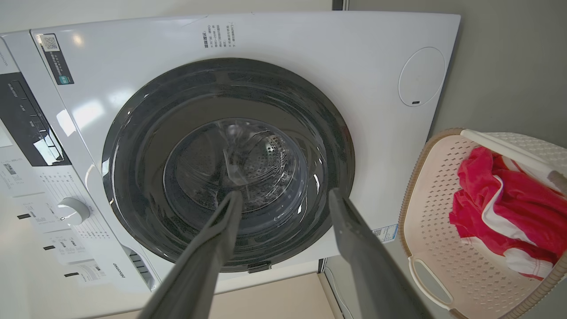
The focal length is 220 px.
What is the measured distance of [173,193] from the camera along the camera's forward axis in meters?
0.432

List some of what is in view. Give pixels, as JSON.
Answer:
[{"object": "laundry basket", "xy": [432, 221]}]

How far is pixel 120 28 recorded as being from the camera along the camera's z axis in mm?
277

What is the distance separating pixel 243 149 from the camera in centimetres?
45.7

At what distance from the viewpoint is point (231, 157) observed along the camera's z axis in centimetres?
45.8
